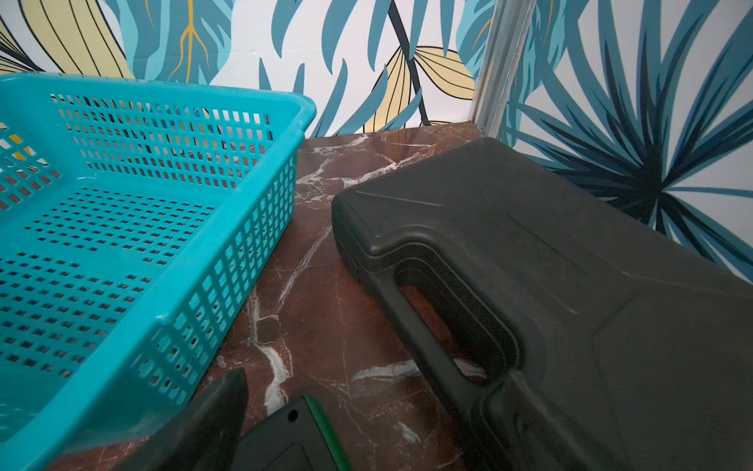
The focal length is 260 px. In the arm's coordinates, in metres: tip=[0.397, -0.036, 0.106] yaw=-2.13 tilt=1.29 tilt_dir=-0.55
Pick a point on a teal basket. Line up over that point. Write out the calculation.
Teal basket: pixel (147, 174)
Spot straight below the gripper: (371, 445)
Offset right in the picture ≈ -0.260 m
Offset up in the picture ≈ 0.228 m
Picture right, in the arm's axes = (cos(yaw), sin(yaw)) = (cos(-2.13), sin(-2.13)) = (-0.531, -0.848)
Picture up, in the arm's axes = (-sin(yaw), cos(yaw)) = (0.848, -0.531)
Move = offset right × picture right + offset up × picture up = -0.260 × (-0.531, -0.848) + 0.228 × (0.848, -0.531) = (0.331, 0.099) m
Target = tip + move = (0.397, -0.036) + (0.331, 0.099) = (0.728, 0.063) m
Distance to move = √(0.331² + 0.099²) = 0.345 m
Lined up already (within 0.02 m)? 0.345 ≥ 0.02, so no
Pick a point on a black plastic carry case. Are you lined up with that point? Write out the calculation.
Black plastic carry case: pixel (602, 324)
Spot straight below the gripper: (371, 445)
Offset right in the picture ≈ 0.121 m
Offset up in the picture ≈ 0.037 m
Picture right, in the arm's axes = (cos(yaw), sin(yaw)) = (cos(-2.13), sin(-2.13)) = (-0.531, -0.848)
Picture up, in the arm's axes = (-sin(yaw), cos(yaw)) = (0.848, -0.531)
Move = offset right × picture right + offset up × picture up = 0.121 × (-0.531, -0.848) + 0.037 × (0.848, -0.531) = (-0.033, -0.122) m
Target = tip + move = (0.397, -0.036) + (-0.033, -0.122) = (0.364, -0.158) m
Distance to move = √((-0.033)² + (-0.122)²) = 0.126 m
Lined up (within 0.02 m)? 0.126 ≥ 0.02, so no
